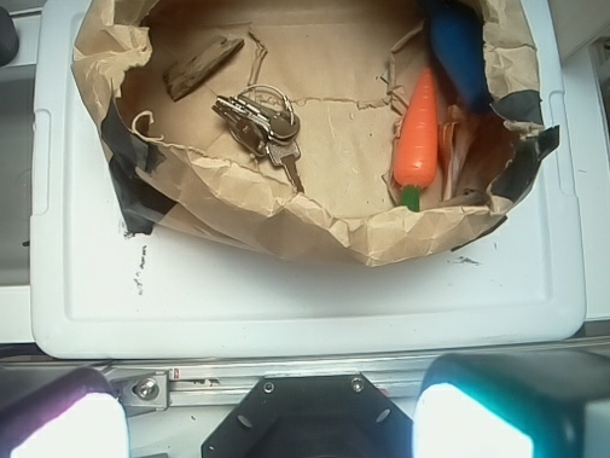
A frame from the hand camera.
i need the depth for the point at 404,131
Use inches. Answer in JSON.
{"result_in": 11.7}
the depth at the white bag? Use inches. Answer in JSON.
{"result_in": null}
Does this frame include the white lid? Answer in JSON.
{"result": true}
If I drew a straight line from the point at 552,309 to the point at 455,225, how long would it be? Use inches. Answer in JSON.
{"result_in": 6.3}
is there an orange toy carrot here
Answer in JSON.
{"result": true}
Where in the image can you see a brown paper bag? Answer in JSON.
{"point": [254, 204]}
